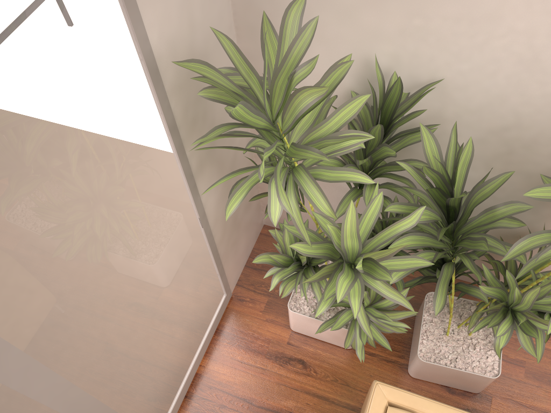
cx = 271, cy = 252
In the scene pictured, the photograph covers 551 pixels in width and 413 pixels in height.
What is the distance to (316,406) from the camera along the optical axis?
274 centimetres

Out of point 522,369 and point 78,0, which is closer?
point 78,0

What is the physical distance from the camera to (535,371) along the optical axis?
2.76 m

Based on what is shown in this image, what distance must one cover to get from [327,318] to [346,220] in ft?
4.24

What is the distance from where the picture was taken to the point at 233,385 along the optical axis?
9.32 ft

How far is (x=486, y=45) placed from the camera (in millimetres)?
1757

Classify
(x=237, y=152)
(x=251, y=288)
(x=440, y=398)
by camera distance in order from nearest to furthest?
1. (x=237, y=152)
2. (x=440, y=398)
3. (x=251, y=288)

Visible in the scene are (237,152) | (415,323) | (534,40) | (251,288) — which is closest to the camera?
(534,40)

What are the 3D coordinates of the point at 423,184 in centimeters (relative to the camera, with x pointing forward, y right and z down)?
(186, 59, -27)

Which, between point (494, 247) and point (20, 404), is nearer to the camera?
point (20, 404)

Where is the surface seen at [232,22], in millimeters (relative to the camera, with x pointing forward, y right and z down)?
(2074, -171, -1004)

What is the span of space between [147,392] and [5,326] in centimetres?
112

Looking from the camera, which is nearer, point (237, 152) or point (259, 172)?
point (259, 172)

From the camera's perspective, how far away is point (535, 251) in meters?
2.60

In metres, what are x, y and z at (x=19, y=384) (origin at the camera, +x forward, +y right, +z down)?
(1.40, -0.74, 0.39)

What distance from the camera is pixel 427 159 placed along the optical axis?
181 cm

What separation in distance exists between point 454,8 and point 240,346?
211 centimetres

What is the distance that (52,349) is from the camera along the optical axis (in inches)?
59.5

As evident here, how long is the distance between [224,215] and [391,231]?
1183 millimetres

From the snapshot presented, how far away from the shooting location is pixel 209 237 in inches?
97.3

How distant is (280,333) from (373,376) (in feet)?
2.03

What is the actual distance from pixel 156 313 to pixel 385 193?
55.2 inches

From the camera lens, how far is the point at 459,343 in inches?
102
